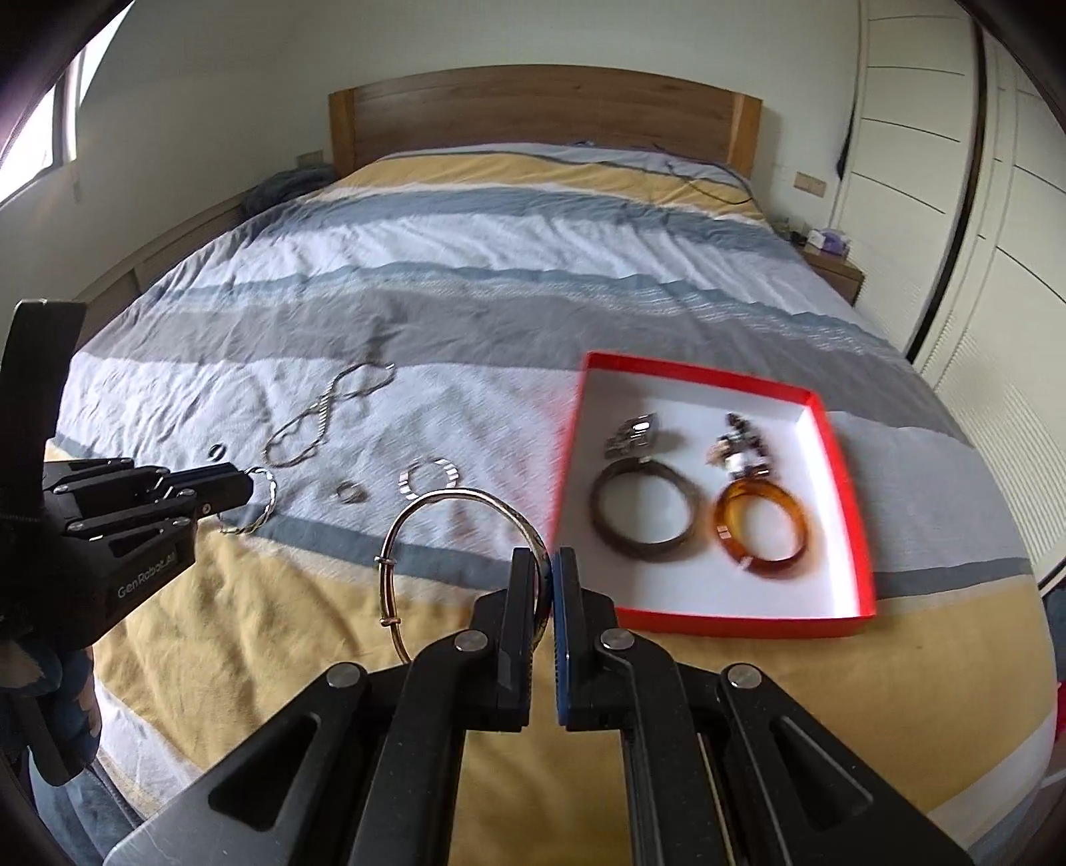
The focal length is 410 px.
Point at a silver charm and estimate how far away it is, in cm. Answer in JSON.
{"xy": [638, 434], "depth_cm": 29.7}
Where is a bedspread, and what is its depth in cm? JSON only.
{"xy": [472, 268], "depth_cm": 54.7}
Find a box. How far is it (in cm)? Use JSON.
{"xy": [693, 593], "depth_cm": 22.9}
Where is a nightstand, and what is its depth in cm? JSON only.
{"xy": [838, 272], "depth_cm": 121.5}
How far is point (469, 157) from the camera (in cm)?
110.9
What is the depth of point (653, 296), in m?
0.491
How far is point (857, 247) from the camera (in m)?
1.207
